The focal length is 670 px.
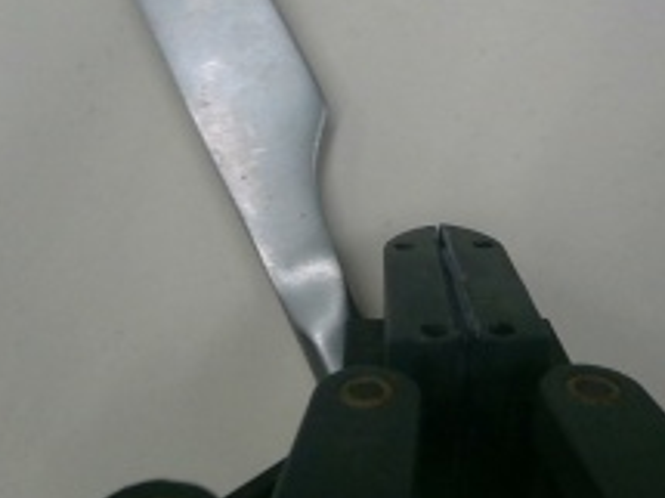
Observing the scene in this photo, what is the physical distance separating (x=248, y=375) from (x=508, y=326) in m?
0.051

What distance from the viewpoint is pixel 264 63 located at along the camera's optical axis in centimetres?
11.5

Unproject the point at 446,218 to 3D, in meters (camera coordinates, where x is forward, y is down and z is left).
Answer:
(0.114, -0.005, -0.020)

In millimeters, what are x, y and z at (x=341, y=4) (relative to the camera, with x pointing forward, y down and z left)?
(116, -43, -2)

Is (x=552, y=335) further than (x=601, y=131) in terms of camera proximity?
No

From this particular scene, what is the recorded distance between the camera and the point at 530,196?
11.3cm

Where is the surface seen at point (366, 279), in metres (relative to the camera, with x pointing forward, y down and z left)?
(0.109, 0.005, -0.006)

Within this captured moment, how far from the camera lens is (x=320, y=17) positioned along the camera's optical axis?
4.55 inches

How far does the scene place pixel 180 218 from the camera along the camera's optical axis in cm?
11.4

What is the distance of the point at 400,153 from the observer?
11.4cm

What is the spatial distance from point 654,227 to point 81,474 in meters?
0.104

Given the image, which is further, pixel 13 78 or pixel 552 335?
pixel 13 78

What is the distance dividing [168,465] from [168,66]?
2.62 inches

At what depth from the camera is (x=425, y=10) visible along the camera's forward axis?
115 millimetres

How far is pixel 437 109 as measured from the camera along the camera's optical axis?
0.114 meters

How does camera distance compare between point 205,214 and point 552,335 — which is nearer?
point 552,335

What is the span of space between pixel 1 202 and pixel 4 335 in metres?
0.022

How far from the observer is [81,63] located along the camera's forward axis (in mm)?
116

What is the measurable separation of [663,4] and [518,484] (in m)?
0.089

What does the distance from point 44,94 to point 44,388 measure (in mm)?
49

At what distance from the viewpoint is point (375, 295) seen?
0.327ft
